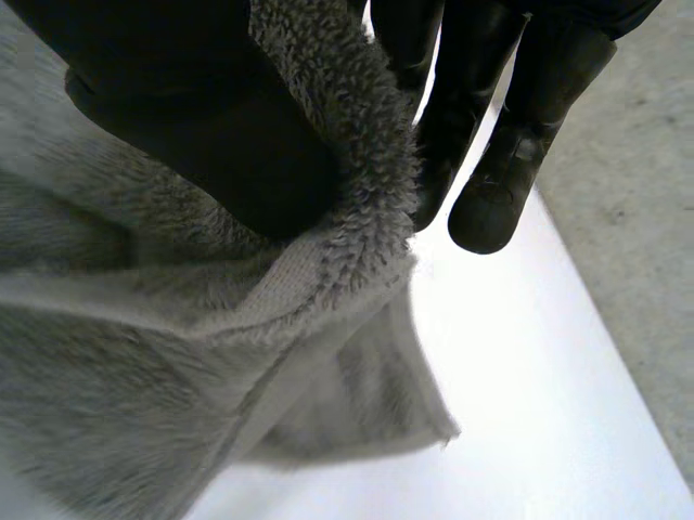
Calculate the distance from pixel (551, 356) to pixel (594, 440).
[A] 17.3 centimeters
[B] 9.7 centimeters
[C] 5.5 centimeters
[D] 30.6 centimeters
B
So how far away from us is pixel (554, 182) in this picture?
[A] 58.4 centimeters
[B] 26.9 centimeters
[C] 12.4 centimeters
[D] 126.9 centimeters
A
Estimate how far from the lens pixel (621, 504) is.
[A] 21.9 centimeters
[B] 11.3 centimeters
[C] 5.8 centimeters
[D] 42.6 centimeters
D
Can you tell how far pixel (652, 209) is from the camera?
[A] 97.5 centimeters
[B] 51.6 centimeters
B
